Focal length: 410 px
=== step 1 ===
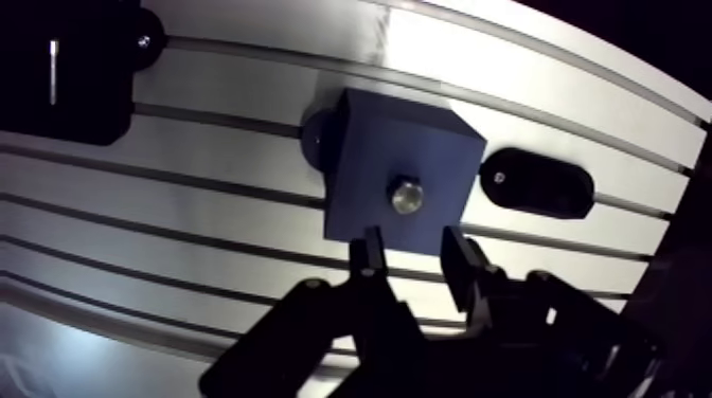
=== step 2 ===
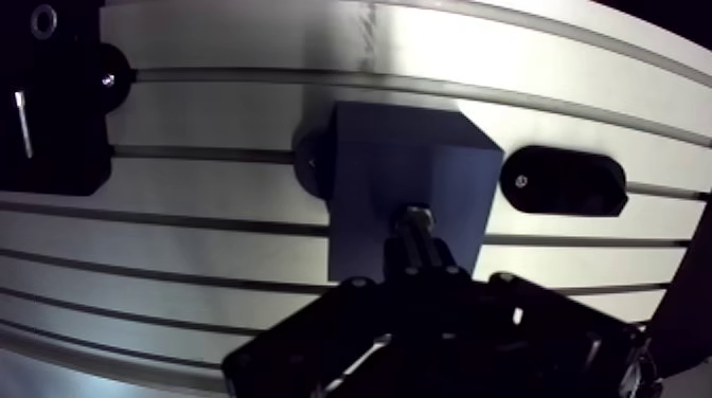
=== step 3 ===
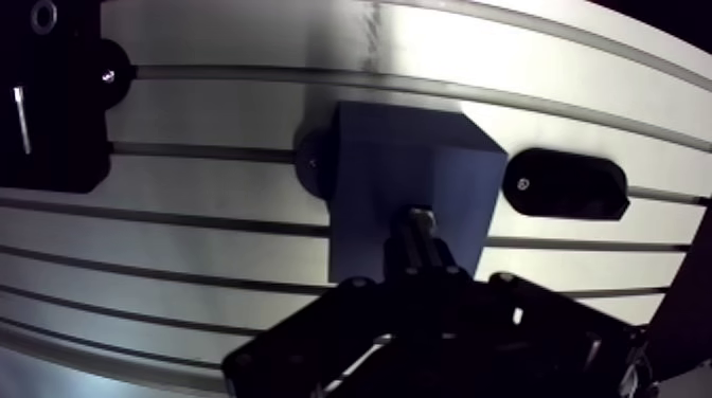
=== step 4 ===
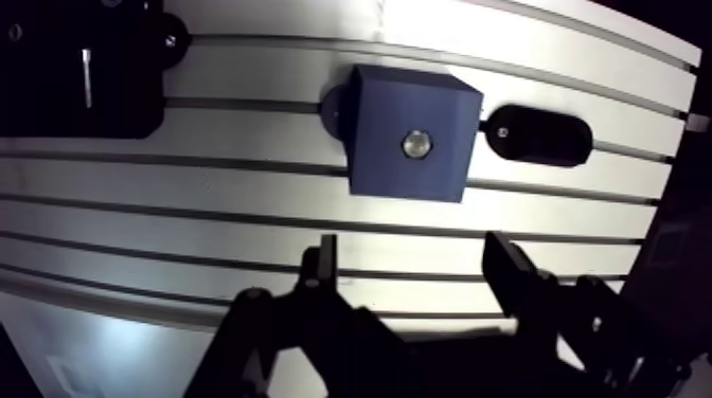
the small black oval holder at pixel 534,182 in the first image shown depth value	27.3 centimetres
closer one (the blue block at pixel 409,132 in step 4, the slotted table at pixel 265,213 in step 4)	the blue block
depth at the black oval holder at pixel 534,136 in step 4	29.3 centimetres
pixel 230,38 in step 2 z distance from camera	20.9 centimetres
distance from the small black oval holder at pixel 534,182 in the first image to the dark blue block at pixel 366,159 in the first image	14.5 centimetres
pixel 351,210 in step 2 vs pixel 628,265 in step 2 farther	pixel 628,265 in step 2
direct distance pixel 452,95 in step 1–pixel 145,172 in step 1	23.3 centimetres
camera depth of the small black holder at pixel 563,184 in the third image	23.3 centimetres
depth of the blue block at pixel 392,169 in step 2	17.0 centimetres
